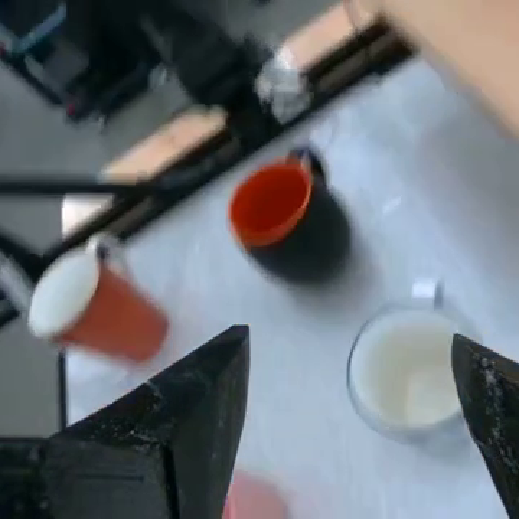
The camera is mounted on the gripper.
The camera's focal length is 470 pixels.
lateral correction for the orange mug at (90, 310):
left
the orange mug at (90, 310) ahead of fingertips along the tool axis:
30 centimetres
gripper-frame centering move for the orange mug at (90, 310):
left: 21 centimetres and down: 14 centimetres
